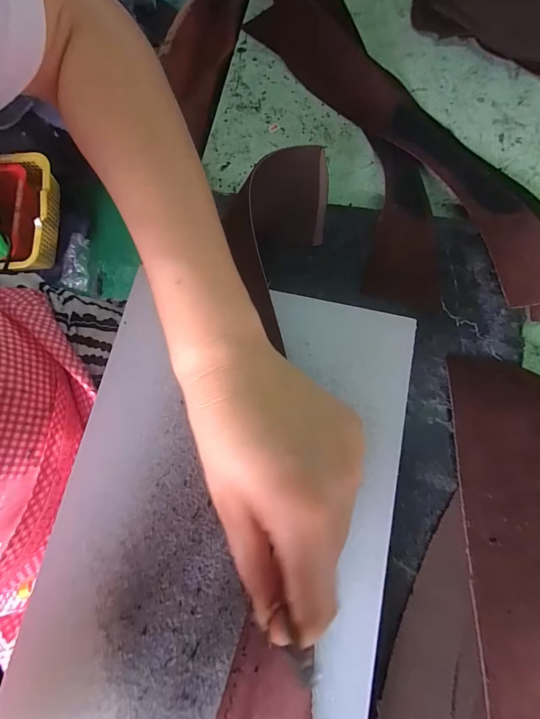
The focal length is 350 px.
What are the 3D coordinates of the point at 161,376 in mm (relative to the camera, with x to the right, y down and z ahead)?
(-74, 7, 240)

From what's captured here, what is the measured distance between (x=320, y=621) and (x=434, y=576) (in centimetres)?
12.5

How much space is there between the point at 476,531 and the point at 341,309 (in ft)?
0.522

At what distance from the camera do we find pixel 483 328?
10.30 inches

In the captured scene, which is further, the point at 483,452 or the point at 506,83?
the point at 506,83

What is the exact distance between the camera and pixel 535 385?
0.251 metres

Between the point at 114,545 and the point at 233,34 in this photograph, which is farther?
the point at 233,34

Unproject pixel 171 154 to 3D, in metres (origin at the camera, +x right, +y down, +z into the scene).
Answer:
(-0.054, -0.113, 0.174)

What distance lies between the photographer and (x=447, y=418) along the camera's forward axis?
0.257 metres

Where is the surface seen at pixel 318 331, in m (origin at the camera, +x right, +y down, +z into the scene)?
(0.032, -0.023, 0.237)

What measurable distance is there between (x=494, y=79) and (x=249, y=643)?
1.586 ft

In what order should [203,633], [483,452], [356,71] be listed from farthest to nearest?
[356,71] > [483,452] > [203,633]

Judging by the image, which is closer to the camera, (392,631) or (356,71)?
(392,631)

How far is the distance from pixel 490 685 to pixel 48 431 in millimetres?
359

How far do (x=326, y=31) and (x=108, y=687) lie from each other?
1.760 feet

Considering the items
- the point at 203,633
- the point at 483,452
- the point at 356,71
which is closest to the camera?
the point at 203,633

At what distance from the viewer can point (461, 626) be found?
0.234 metres

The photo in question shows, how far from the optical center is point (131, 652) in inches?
8.84

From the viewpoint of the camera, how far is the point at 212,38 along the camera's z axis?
0.333 meters

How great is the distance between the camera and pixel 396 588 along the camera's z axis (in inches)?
9.73

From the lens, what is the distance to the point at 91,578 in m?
0.230

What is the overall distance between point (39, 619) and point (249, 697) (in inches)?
4.99

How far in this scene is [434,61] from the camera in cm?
31.2
